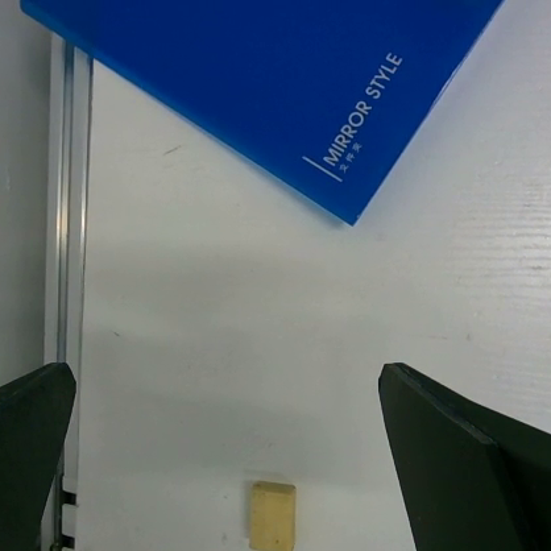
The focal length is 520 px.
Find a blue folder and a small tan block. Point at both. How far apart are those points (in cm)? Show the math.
Blue folder: pixel (318, 86), depth: about 23.1 cm
Small tan block: pixel (274, 501), depth: about 25.6 cm
Gap in the image plane: about 19.7 cm
Depth gap = 25.6 - 23.1 = 2.5 cm
Straight-line distance = sqrt(gap in the image plane^2 + depth gap^2) = sqrt(19.7^2 + 2.5^2) = 19.9 cm
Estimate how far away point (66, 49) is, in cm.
32.3
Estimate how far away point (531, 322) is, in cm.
22.5
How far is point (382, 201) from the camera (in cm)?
24.0
